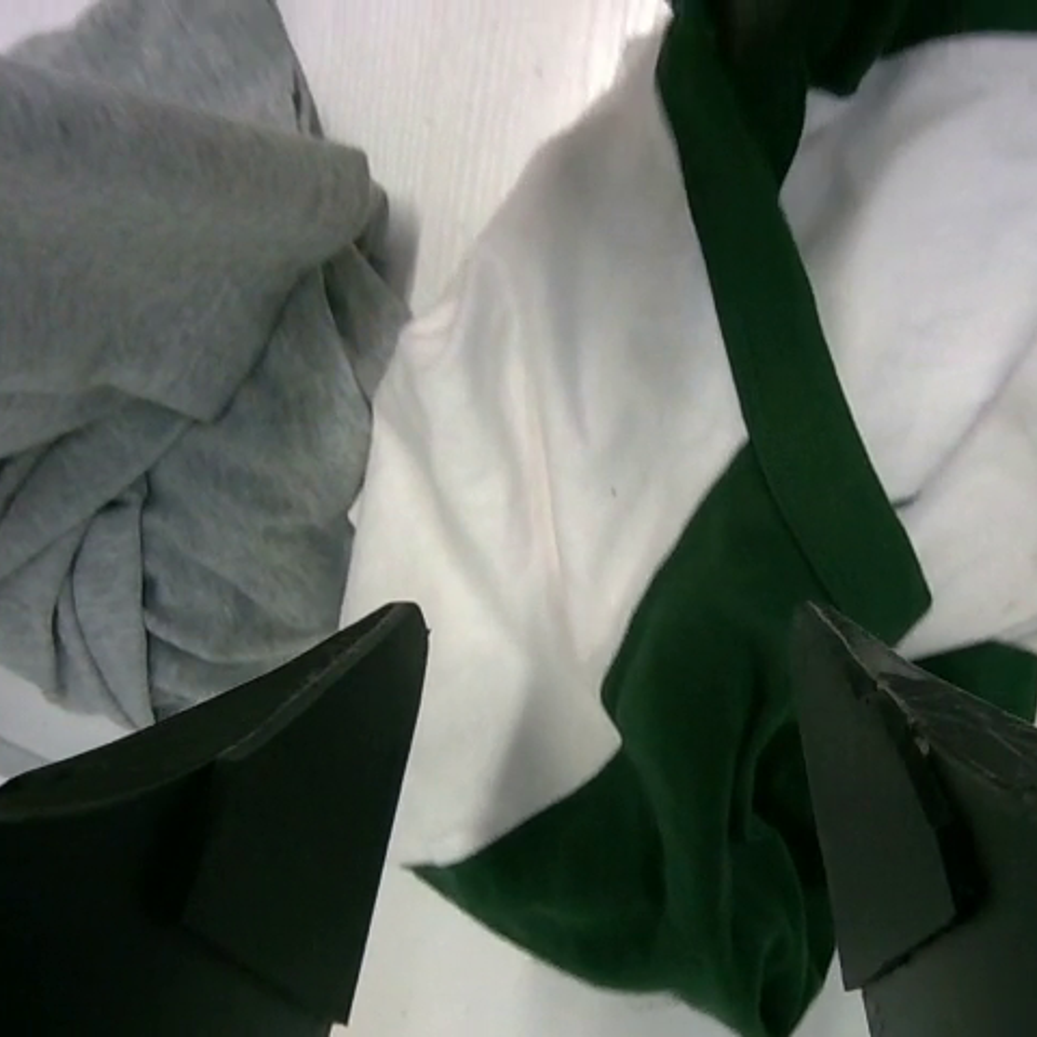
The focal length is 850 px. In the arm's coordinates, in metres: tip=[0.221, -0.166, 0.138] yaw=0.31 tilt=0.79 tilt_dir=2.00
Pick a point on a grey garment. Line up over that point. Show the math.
Grey garment: at (169, 314)
Spot straight below the gripper: (638, 576)
Offset right in the image ≈ -0.132 m
Offset up in the image ≈ 0.069 m
Image right, in the arm's axes = (cos(yaw), sin(yaw)) = (cos(0.31), sin(0.31)) = (0.952, 0.305)
Image up, in the arm's axes = (-sin(yaw), cos(yaw)) = (-0.305, 0.952)
Move = offset right × image right + offset up × image up = -0.132 × (0.952, 0.305) + 0.069 × (-0.305, 0.952) = (-0.147, 0.025) m
Goal = tip + move = (0.221, -0.166) + (-0.147, 0.025) = (0.074, -0.141) m
Distance to move = √((-0.147)² + 0.025²) = 0.149 m
Already lined up (within 0.02 m)? 0.149 ≥ 0.02, so no
